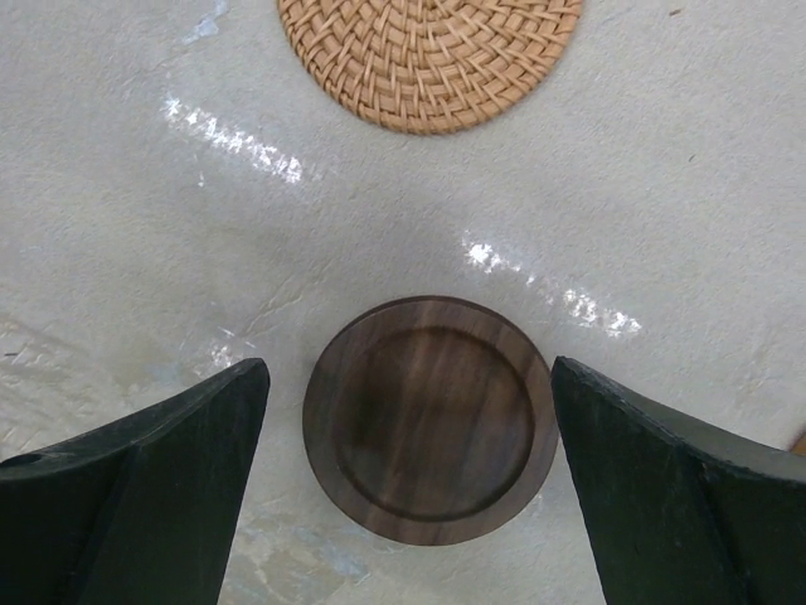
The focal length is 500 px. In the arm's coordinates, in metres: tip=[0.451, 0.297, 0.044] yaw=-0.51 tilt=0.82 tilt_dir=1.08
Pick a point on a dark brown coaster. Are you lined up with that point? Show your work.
Dark brown coaster: pixel (431, 420)
Going straight down, the gripper lands at: (410, 358)
Error right in the picture ≈ 0.008 m
Error up in the picture ≈ -0.022 m
Picture right, in the arm's axes = (cos(yaw), sin(yaw)) = (cos(-0.51), sin(-0.51)) = (0.873, -0.488)
Picture up, in the arm's axes = (-sin(yaw), cos(yaw)) = (0.488, 0.873)
Move = error right * picture right + error up * picture up = 0.008 * (0.873, -0.488) + (-0.022) * (0.488, 0.873) = (-0.004, -0.023) m
New position = tip + move = (0.451, 0.297) + (-0.004, -0.023) = (0.447, 0.274) m
Length of the move = sqrt((-0.004)^2 + (-0.023)^2) = 0.023 m
Lined up (within 0.02 m)? 0.023 >= 0.02, so no
